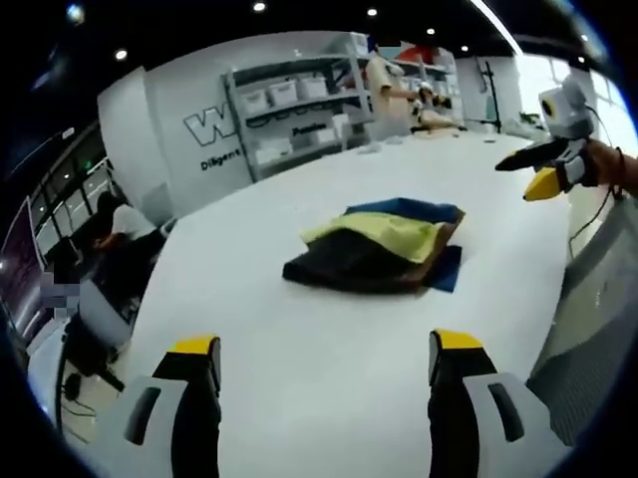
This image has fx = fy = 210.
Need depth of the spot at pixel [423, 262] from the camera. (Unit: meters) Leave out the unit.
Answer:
0.256
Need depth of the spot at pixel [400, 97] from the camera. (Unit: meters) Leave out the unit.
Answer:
1.261
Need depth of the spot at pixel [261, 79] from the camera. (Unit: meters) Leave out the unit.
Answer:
2.065
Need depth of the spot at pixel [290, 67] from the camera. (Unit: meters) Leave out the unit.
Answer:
1.928
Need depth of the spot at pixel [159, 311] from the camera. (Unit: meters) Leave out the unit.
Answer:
0.324
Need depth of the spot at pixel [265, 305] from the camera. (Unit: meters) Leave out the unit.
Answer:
0.291
